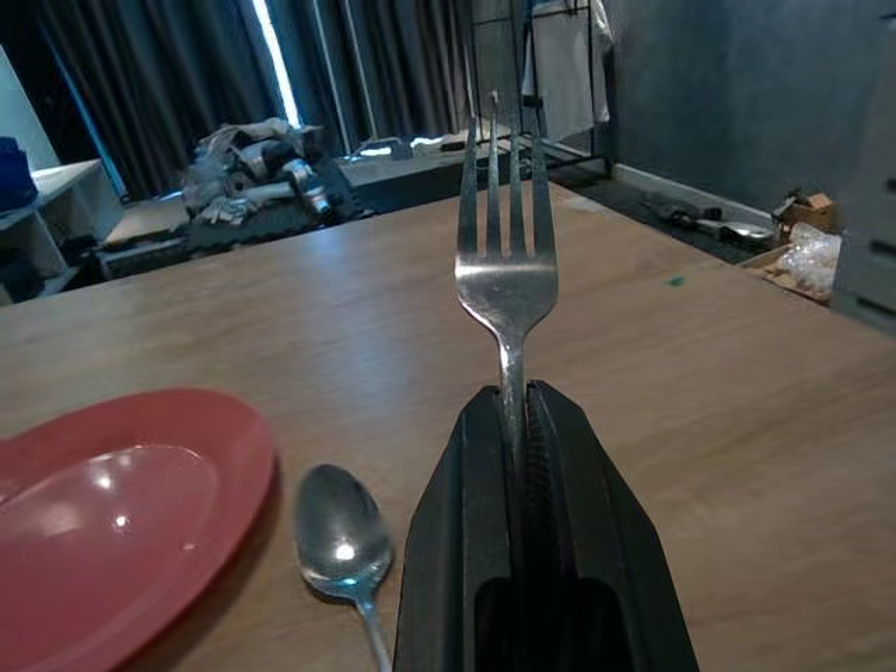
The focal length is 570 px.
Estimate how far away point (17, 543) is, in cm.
27.3
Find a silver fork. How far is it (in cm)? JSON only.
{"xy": [508, 290], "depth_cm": 12.4}
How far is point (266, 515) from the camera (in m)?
0.264
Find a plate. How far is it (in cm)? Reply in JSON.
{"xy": [132, 496], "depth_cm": 28.9}
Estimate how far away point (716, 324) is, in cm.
35.2
